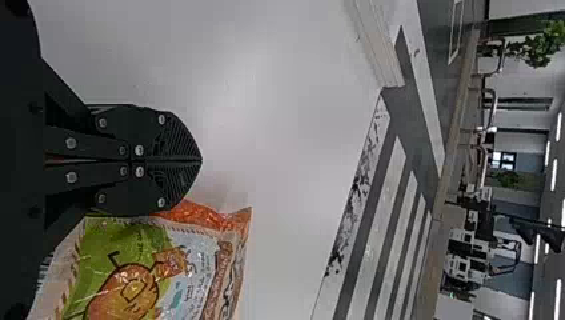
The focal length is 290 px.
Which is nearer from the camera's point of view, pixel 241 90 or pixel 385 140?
pixel 241 90

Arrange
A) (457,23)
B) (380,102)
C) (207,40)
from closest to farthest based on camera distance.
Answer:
(207,40), (380,102), (457,23)

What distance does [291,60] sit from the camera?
0.33 meters

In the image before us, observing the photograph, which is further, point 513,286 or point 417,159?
point 513,286

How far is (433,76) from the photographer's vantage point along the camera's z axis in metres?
4.28

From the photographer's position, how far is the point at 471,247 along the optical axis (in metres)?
7.61

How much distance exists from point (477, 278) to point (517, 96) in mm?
7229

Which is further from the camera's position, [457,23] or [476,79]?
[476,79]

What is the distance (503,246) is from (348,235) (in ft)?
32.93

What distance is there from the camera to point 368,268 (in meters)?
2.96

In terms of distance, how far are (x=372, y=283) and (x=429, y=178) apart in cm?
263.2

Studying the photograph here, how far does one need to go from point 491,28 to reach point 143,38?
11.32 metres

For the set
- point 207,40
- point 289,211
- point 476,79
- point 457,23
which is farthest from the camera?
point 476,79

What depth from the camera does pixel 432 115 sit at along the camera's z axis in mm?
4506

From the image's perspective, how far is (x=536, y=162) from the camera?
11.56m

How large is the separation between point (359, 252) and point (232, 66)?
2.71m

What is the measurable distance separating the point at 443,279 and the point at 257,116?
31.318 ft

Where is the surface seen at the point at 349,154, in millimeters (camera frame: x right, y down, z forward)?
(105, -8, 484)

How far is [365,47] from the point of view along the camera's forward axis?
0.47 meters

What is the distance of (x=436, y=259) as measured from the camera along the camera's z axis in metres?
6.28

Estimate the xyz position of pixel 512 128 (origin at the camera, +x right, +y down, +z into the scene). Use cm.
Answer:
(954.3, -127.5, 1214.7)

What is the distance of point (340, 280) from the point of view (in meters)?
2.43

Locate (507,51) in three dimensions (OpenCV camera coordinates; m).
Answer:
(5.303, -2.591, 6.914)
